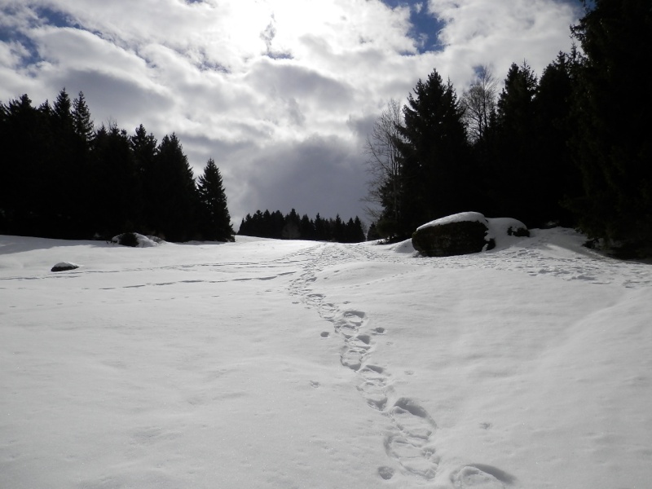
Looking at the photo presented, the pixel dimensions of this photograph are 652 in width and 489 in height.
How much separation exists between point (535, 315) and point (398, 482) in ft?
12.6

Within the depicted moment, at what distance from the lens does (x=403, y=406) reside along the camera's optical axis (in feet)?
10.1

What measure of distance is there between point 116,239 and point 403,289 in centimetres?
1735

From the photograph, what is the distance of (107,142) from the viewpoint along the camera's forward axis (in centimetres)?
2527

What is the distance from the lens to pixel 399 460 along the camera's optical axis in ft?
7.70

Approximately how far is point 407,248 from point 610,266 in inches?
348

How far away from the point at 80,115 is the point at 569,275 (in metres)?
45.0

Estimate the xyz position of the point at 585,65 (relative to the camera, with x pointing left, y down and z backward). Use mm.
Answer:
(-7703, -5309, -10594)

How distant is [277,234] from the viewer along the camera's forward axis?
2756 inches

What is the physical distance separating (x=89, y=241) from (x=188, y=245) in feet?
16.6

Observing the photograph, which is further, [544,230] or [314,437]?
[544,230]

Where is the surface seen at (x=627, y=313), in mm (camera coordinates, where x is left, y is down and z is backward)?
(-3813, 872, -4520)

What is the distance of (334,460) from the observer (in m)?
2.22

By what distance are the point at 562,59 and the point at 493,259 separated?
15073 mm

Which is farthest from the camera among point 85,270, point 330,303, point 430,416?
point 85,270

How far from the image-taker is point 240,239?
1492 inches

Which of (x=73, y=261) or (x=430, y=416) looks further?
(x=73, y=261)

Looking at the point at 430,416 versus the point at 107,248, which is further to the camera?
the point at 107,248

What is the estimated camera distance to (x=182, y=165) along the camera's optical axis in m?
30.7

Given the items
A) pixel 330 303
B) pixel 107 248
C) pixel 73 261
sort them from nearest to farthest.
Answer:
pixel 330 303 < pixel 73 261 < pixel 107 248

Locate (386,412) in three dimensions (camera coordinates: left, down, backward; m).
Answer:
(-0.50, 1.39, -2.96)

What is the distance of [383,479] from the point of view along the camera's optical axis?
2.13m

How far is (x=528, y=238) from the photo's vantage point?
41.3 feet
